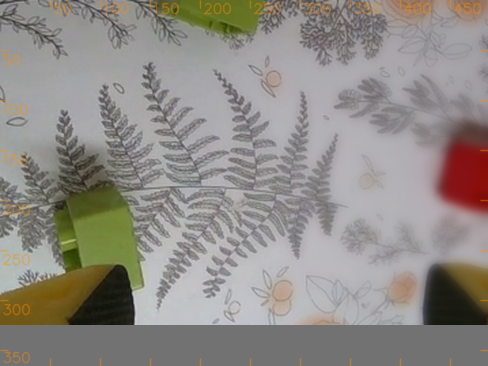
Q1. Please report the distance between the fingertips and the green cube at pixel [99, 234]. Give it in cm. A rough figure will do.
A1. ~11 centimeters

